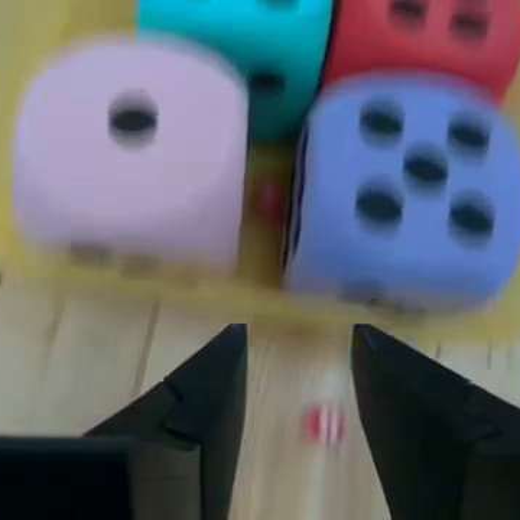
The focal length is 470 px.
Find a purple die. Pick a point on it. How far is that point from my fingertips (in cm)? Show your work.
Where the fingertips would meet: at (302, 342), depth: about 10.9 cm
Purple die: at (410, 208), depth: about 15.9 cm
Forward = object depth - fingertip depth = 15.9 - 10.9 = 5.0 cm
Right of the fingertips: about 4.2 cm
Down from the fingertips: about -3.7 cm
Total distance = sqrt(forward^2 + right^2 + down^2) = sqrt(5.0^2 + 4.2^2 + (-3.7)^2) = 7.5 cm
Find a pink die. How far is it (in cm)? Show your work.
Location: (132, 129)
Edges: (16, 131), (245, 161)
Size in pixels = sqrt((245 - 16)^2 + (161 - 131)^2) = 231 px
Real size: about 7.8 cm
Distance from the camera = focal length * real size / size in pixels = 470 * 7.8 / 231 = 15.9 cm
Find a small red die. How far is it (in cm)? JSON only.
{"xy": [444, 36], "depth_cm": 18.3}
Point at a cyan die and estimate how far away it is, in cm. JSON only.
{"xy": [266, 33], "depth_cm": 18.2}
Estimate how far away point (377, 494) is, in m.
0.209
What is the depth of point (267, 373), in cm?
22.0
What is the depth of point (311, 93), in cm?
20.6
